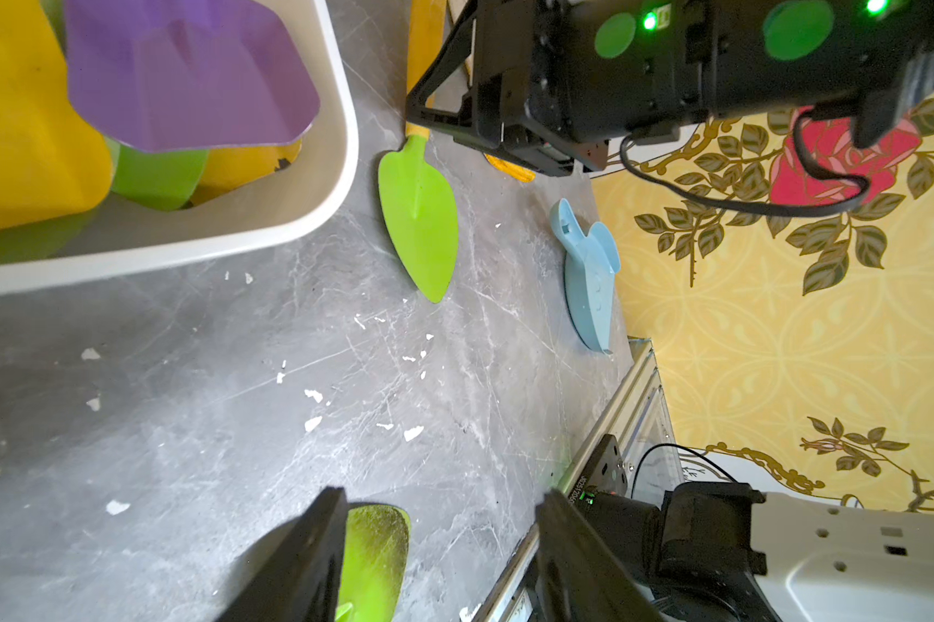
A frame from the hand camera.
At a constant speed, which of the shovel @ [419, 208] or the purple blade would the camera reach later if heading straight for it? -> the shovel
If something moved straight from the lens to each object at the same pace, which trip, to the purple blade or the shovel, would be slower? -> the shovel
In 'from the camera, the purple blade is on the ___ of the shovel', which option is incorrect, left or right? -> right
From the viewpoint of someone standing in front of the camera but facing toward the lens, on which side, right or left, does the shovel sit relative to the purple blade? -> left
